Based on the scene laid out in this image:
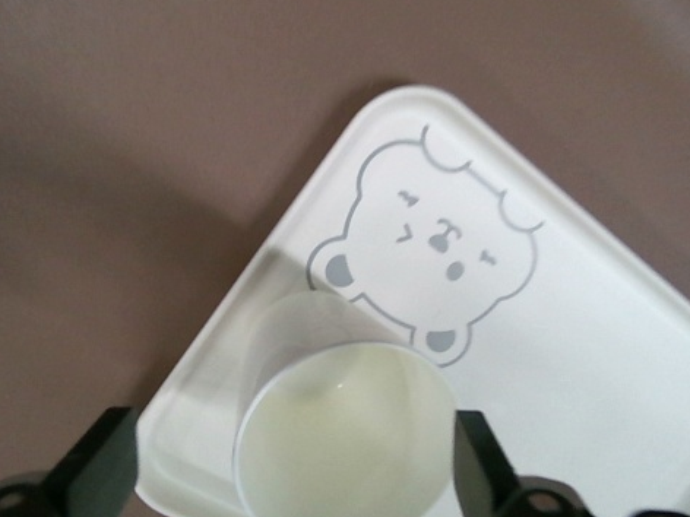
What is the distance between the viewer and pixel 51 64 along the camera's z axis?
205 mm

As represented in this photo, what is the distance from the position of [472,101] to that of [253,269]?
121 mm

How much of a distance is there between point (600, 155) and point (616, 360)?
0.106 metres

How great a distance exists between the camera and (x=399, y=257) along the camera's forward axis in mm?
253

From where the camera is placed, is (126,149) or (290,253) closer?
(126,149)

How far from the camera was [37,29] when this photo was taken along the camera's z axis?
201 millimetres

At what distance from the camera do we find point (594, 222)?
268mm

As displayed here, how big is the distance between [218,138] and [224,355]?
0.092m

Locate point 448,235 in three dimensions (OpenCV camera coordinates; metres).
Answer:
(0.046, -0.010, 0.256)

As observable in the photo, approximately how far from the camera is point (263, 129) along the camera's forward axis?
0.230 meters

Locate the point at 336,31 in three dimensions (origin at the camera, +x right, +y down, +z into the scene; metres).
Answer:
(-0.003, -0.093, 0.227)

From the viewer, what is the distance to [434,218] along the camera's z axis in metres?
0.252

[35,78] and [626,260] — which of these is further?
[626,260]

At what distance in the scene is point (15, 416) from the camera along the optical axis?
23.6 centimetres

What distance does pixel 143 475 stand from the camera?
0.804ft

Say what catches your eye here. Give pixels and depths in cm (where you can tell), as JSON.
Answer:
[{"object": "white cup", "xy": [342, 450]}, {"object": "cream tray", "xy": [619, 355], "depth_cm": 29.6}]

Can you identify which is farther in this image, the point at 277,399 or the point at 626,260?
the point at 626,260

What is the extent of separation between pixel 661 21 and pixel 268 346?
0.232 meters
